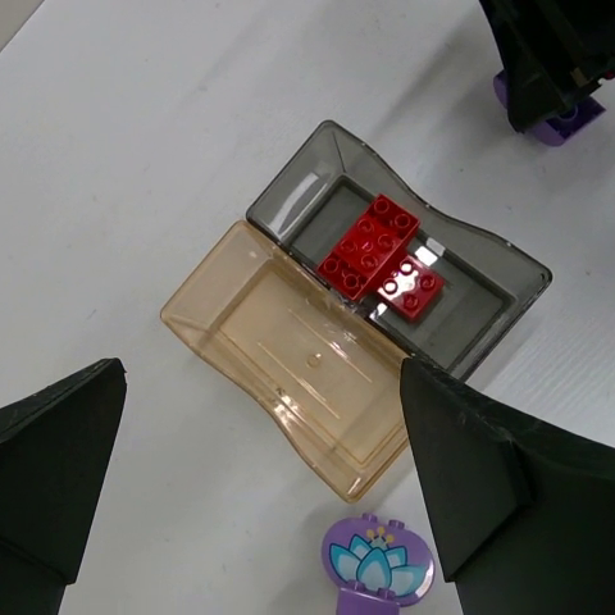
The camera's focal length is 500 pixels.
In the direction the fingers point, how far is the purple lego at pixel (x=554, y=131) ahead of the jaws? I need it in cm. 19.9 centimeters
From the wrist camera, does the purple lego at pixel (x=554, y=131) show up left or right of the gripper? right
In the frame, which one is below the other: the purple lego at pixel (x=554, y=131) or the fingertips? the fingertips
